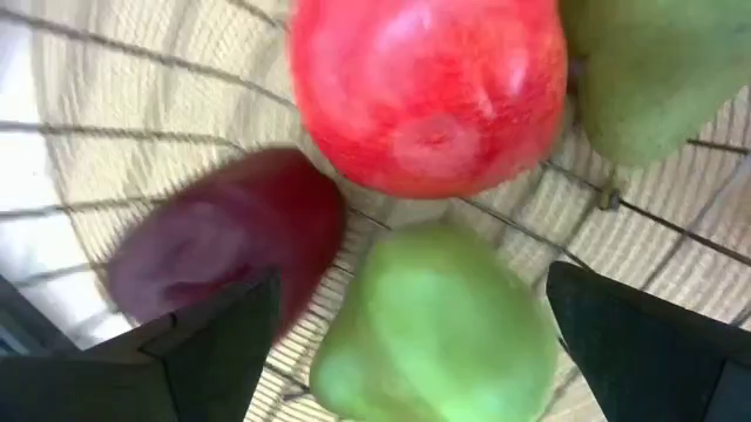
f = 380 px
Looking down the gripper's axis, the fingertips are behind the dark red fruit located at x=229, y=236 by 1 centimeter.
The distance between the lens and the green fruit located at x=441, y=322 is 11 centimeters.
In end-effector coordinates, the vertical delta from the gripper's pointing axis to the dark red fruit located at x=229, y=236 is 1 centimeter up.
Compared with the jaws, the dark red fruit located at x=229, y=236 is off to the left.
